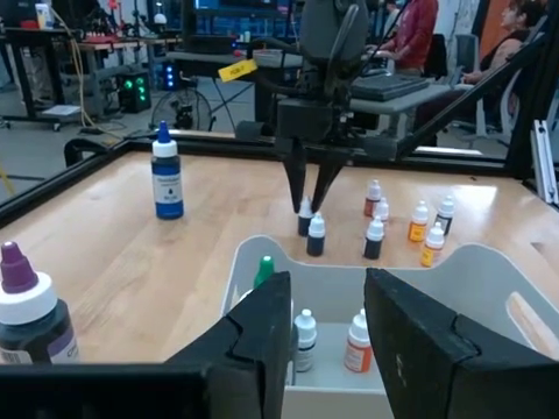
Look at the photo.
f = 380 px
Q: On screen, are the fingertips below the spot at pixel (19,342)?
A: no
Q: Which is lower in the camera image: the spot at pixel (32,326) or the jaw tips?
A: the spot at pixel (32,326)
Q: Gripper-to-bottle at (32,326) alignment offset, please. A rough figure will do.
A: left: 0.14 m, then down: 0.06 m
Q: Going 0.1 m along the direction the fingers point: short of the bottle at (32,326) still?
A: no
